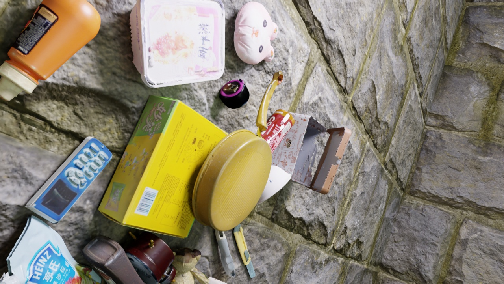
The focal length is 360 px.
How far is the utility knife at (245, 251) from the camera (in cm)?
93.5
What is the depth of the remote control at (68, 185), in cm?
50.9
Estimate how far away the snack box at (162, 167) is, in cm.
62.2
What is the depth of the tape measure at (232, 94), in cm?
72.6
